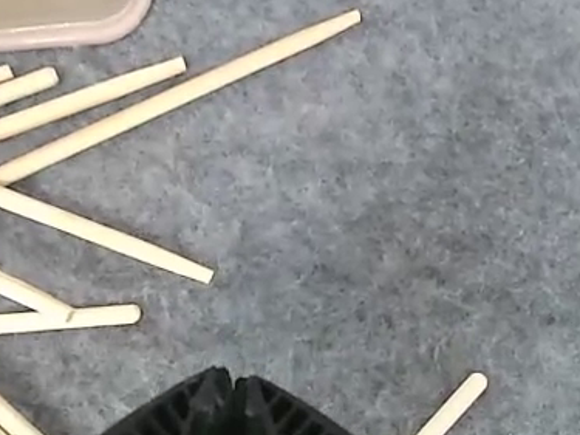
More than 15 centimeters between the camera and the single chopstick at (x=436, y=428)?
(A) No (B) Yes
(B) Yes
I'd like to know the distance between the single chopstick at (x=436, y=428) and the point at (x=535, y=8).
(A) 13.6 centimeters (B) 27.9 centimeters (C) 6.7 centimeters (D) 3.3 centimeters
(A) 13.6 centimeters
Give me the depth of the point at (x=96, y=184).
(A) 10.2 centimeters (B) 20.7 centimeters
(B) 20.7 centimeters
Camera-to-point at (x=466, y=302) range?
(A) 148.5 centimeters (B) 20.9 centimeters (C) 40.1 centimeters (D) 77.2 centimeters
(B) 20.9 centimeters
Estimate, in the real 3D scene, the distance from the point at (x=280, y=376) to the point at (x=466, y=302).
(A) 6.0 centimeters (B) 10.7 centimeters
(A) 6.0 centimeters
